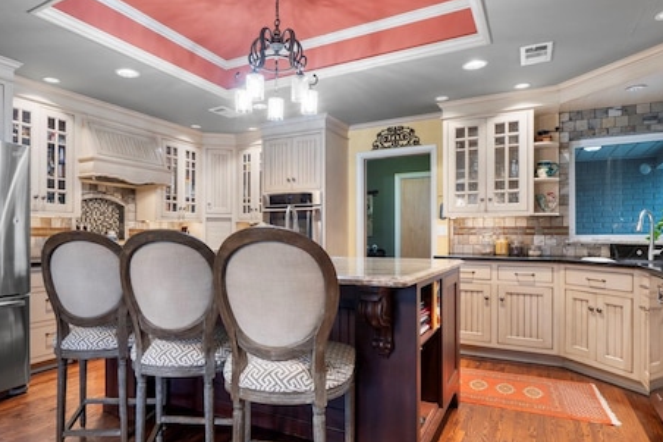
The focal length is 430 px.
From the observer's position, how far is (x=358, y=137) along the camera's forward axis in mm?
5421

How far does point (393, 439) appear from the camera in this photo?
187 cm

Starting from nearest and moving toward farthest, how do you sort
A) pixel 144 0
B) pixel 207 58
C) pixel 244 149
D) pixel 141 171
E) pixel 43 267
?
pixel 43 267 < pixel 144 0 < pixel 207 58 < pixel 141 171 < pixel 244 149

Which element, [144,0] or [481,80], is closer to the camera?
[144,0]

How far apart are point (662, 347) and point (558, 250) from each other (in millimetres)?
1914

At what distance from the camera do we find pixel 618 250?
163 inches

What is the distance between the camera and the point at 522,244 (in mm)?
4534

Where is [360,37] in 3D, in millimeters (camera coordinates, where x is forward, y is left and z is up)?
(3463, -212, 1443)

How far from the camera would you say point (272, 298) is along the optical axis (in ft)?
5.04

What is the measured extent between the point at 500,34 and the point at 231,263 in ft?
8.21

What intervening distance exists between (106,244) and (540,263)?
349cm

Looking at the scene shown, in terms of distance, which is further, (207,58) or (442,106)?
(442,106)

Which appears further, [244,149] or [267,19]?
[244,149]

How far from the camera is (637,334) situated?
327 centimetres

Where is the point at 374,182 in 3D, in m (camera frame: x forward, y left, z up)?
(7.44, -0.71, 0.64)

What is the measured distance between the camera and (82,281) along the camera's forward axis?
1.96m

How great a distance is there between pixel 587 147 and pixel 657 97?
628 millimetres

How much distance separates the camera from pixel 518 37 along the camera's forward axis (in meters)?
3.06

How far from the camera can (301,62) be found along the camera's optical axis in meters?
2.78

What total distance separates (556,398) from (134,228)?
4.33m

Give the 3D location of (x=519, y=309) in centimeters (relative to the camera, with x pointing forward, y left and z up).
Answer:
(400, -167, -79)

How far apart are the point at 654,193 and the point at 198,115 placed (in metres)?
4.46

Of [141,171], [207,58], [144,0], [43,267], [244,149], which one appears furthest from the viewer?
[244,149]
